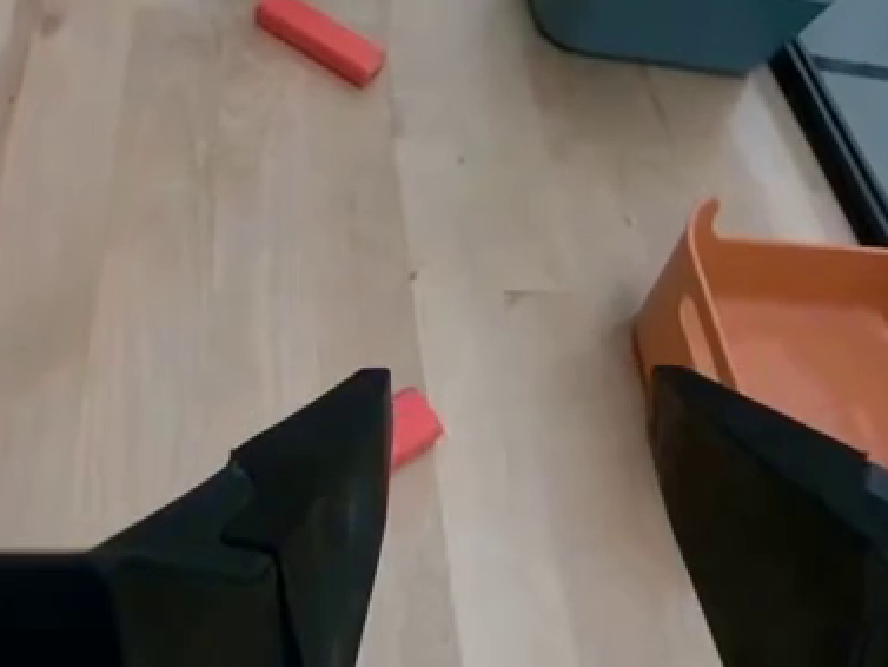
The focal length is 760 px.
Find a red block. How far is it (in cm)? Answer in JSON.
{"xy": [411, 425], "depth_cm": 31.4}
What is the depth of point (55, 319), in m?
0.31
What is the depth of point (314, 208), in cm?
37.8
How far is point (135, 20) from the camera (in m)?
0.41
